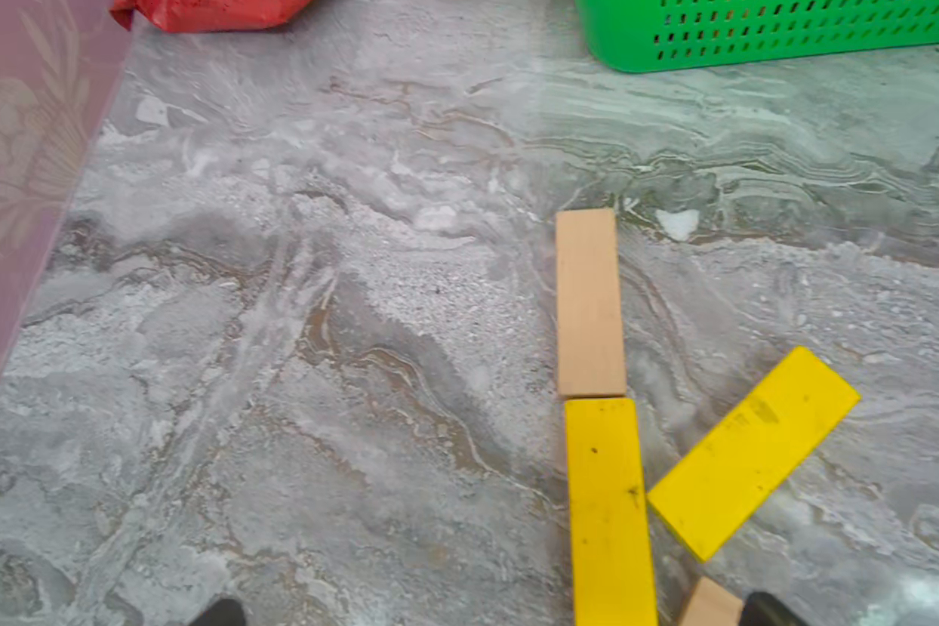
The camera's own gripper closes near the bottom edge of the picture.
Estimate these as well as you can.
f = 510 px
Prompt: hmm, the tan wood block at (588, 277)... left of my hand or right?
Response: Right.

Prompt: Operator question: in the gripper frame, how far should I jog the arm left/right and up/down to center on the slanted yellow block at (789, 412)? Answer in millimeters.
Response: 118 mm right; 31 mm down.

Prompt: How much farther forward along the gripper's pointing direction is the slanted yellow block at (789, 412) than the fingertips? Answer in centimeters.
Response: About 10.5 cm.

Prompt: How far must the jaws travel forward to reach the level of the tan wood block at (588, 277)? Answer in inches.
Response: About 6.4 in.

